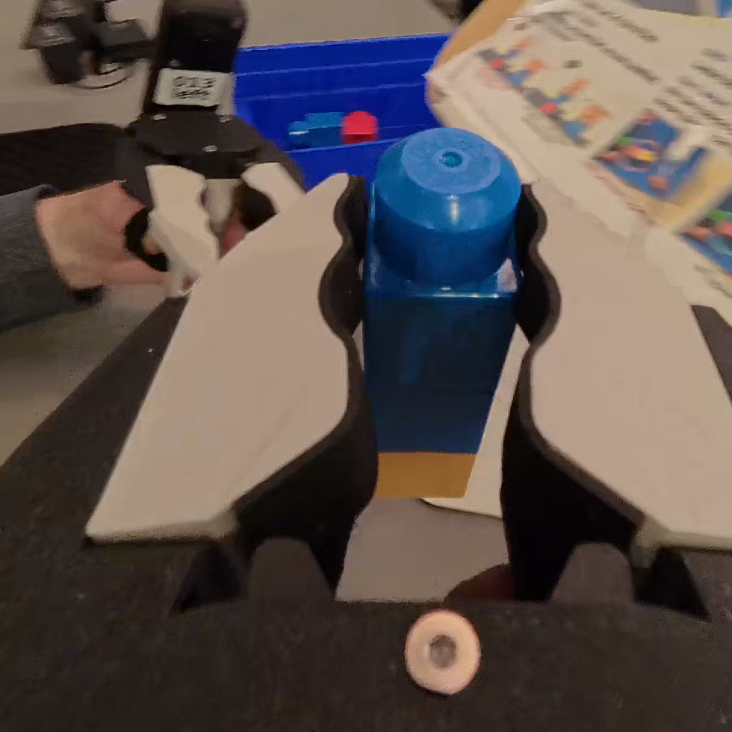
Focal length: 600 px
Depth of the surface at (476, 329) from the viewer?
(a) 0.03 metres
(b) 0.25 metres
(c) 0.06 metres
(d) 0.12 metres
(d) 0.12 metres
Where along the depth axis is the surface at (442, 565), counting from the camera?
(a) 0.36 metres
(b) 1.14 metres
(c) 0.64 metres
(a) 0.36 metres
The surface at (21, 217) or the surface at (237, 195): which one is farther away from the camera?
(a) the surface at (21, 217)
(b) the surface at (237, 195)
(a) the surface at (21, 217)
